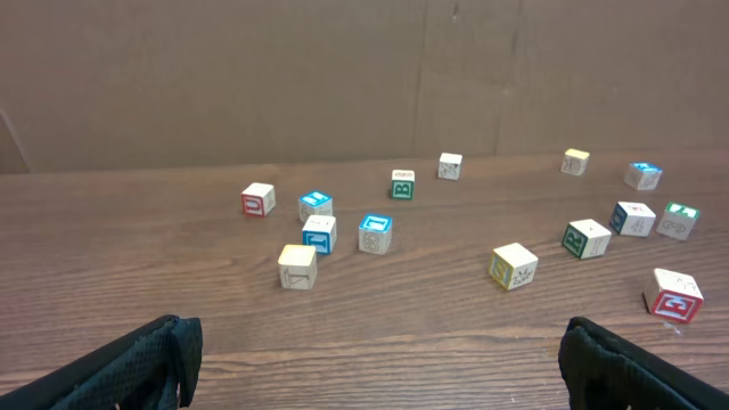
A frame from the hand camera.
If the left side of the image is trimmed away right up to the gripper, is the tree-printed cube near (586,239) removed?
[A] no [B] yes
[A]
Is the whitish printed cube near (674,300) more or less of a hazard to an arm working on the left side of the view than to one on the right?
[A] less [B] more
[A]
